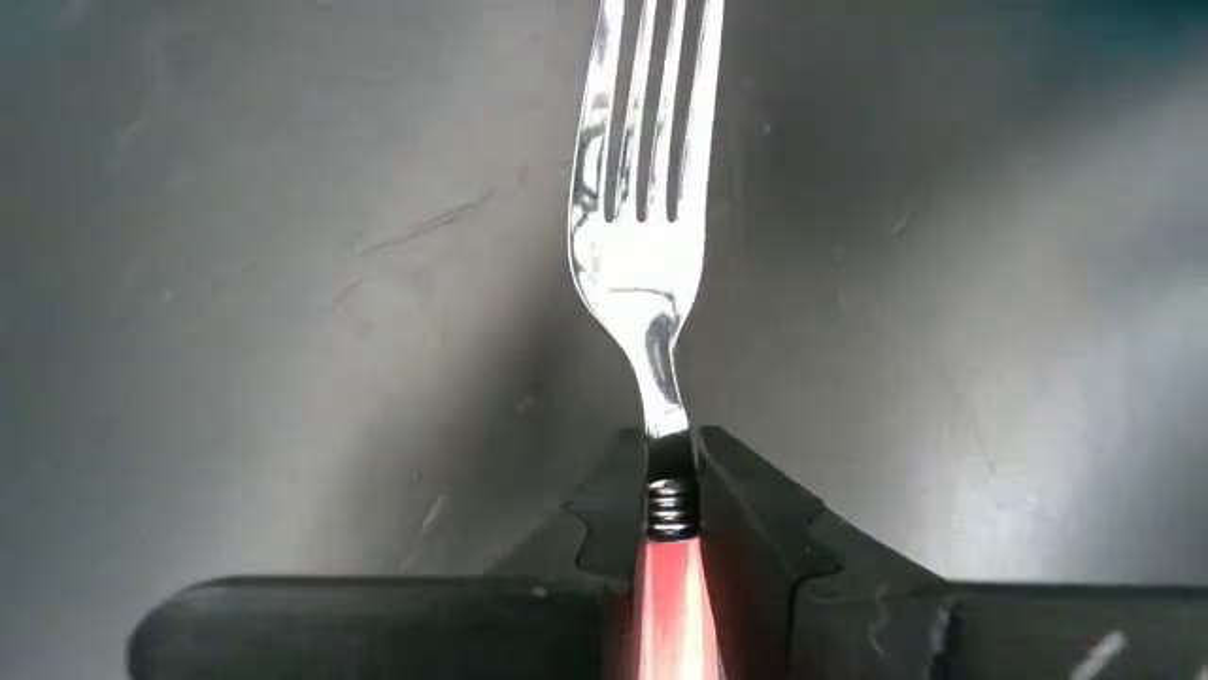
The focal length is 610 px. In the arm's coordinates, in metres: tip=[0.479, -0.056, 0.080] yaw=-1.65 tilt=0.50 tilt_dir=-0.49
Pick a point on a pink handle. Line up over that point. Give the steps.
Pink handle: at (674, 614)
Going straight down, the gripper lands at: (588, 436)
Gap right in the picture ≈ -0.001 m
Gap up in the picture ≈ -0.026 m
Picture right, in the arm's axes = (cos(yaw), sin(yaw)) = (cos(-1.65), sin(-1.65)) = (-0.079, -0.997)
Picture up, in the arm's axes = (-sin(yaw), cos(yaw)) = (0.997, -0.079)
Move = gap right × picture right + gap up × picture up = -0.001 × (-0.079, -0.997) + (-0.026) × (0.997, -0.079) = (-0.026, 0.003) m
New position = tip + move = (0.479, -0.056) + (-0.026, 0.003) = (0.453, -0.053) m
Distance to move = √((-0.026)² + 0.003²) = 0.026 m
Lined up before the move (within 0.02 m)? 0.026 ≥ 0.02, so no
